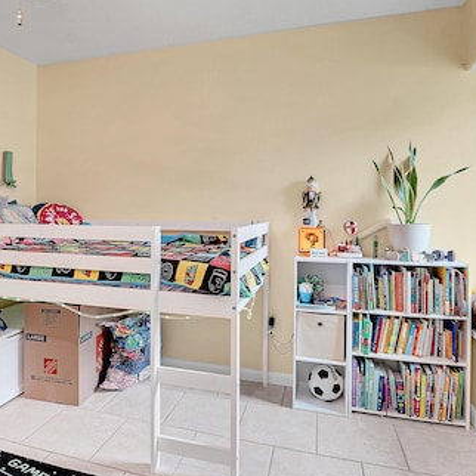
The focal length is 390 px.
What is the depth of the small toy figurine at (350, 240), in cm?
253.9
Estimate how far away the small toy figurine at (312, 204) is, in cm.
262.9
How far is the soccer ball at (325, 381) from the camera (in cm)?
244.7
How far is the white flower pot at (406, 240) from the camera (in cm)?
230.7
